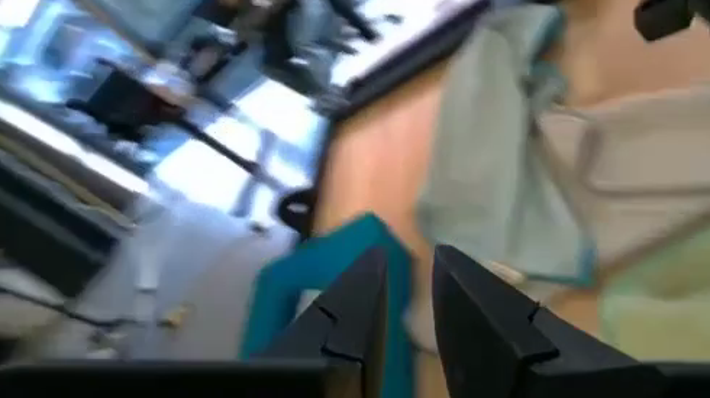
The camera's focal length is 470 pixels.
Could you estimate how much farther the point at (47,206) is from the camera than the point at (52,42)? Reply in plain English.
=> About 0.58 meters further away.
Give the depth of the point at (177,162) relative to the camera. Reply in plain English.
=> 4.52 meters from the camera.
Looking at this photo, what's the depth of the point at (152,226)? Reply in plain English.
=> Roughly 4.17 meters.
When you look at this photo, can you tell me which of the two, the point at (607,42) or the point at (52,36), is positioned farther away from the camera that took it? Reply in plain English.
=> The point at (52,36) is deeper.
So how far is the point at (173,301) from the point at (52,36)? Reply in plain English.
=> Close to 2.30 meters.
Depth to the point at (173,301), please. Reply in plain English.
=> Around 3.04 meters.
